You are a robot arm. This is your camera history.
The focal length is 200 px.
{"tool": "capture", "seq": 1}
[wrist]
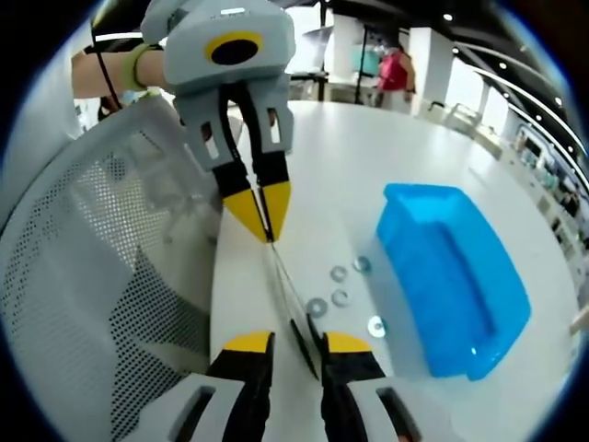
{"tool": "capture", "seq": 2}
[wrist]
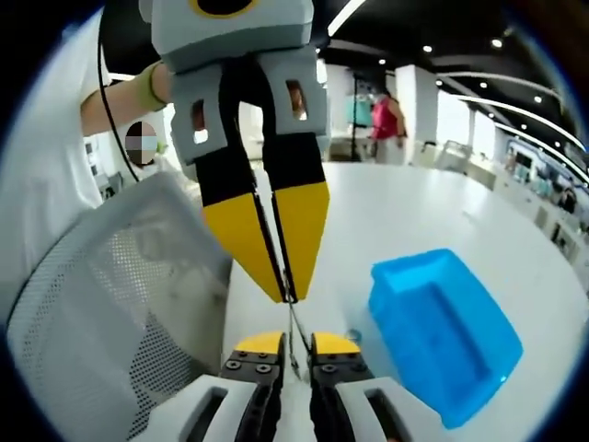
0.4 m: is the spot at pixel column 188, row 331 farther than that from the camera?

No

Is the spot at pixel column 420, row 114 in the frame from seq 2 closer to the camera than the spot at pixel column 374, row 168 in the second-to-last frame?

No

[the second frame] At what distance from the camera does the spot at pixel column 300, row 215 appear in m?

~0.071 m

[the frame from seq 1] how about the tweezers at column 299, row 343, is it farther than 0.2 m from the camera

No

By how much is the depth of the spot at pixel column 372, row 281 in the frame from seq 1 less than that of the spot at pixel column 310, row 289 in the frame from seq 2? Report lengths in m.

0.068 m

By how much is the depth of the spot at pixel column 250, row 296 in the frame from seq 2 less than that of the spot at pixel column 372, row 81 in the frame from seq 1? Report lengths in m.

1.370 m

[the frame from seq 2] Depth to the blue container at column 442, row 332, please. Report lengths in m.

~0.149 m

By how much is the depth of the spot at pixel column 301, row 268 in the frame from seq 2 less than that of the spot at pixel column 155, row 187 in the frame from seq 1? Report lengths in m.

0.073 m

